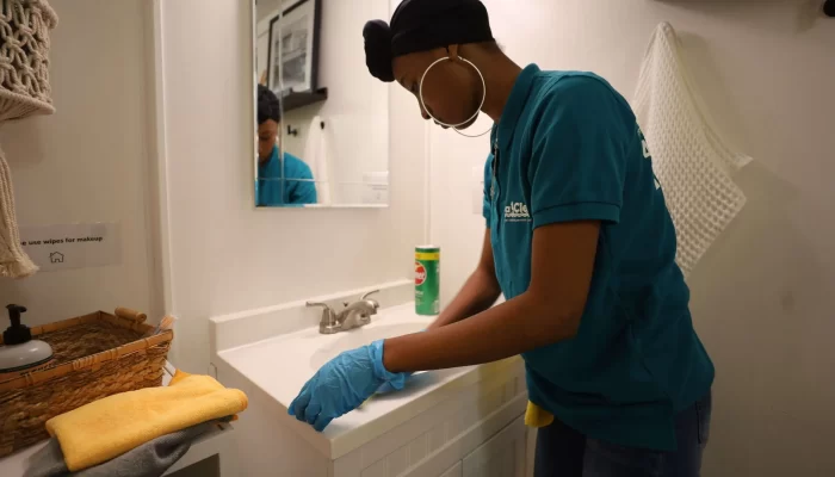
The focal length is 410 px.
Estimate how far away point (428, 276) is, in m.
1.315
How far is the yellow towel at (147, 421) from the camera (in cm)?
55.4
